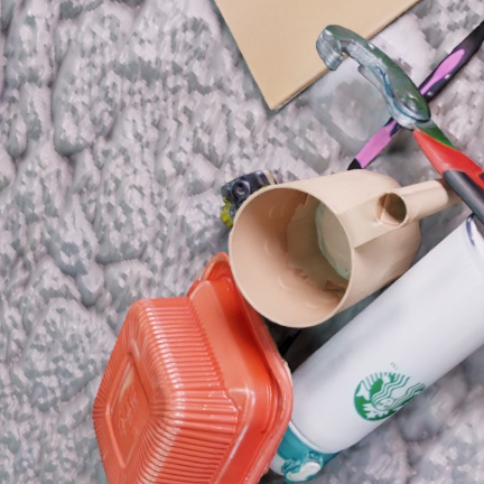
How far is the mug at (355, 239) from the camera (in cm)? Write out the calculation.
Edges: (243, 297), (442, 183)
Real size ≈ 13.9 cm
Size in the image = sqrt((442 - 243)^2 + (297 - 183)^2) = 229 px
Focal length ≈ 1030 px
Depth = focal length * real size / size in the image = 1030 * 13.9 / 229 = 62.5 cm
